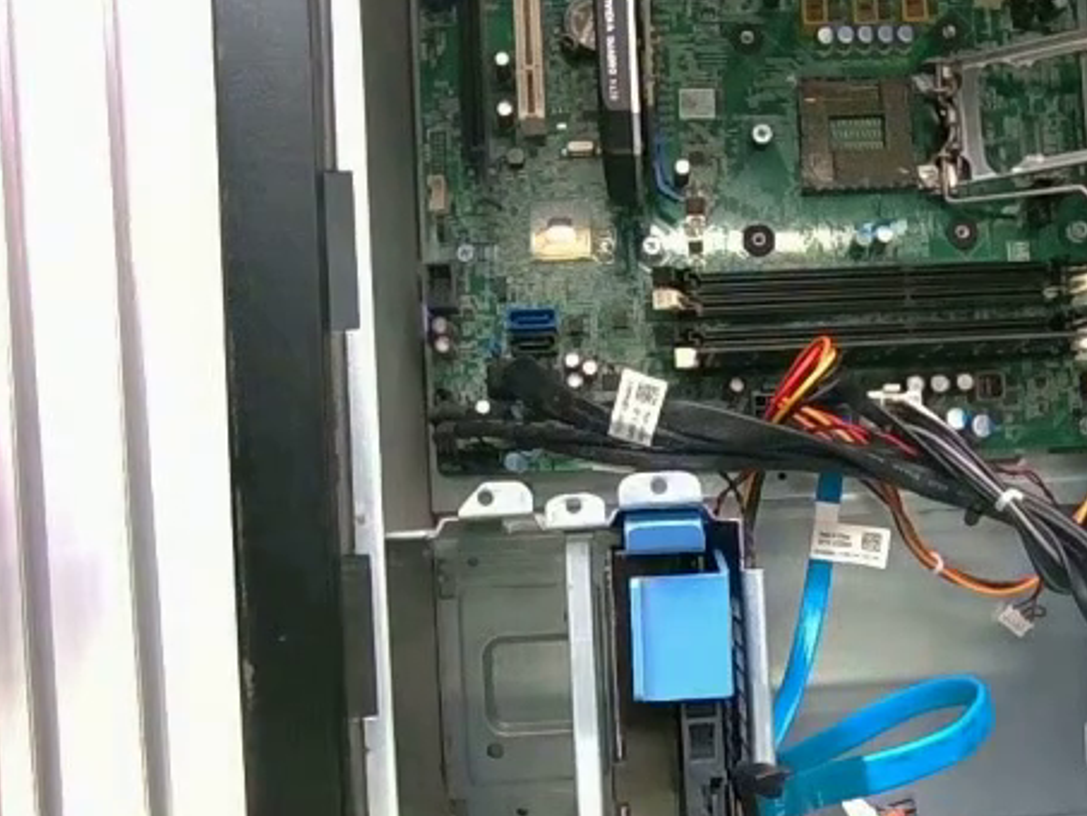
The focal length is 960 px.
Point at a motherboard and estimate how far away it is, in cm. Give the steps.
Position in the image: (692, 118)
Edge pixels: (423, 184), (1045, 184)
Span in pixels = 1045 - 423 = 622 px
Real span ~ 22.2 cm
Depth = focal length * real span / span in pixels = 960 * 22.2 / 622 = 34.3 cm
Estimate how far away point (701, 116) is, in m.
0.34
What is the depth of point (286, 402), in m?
0.18
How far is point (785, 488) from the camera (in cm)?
35.3
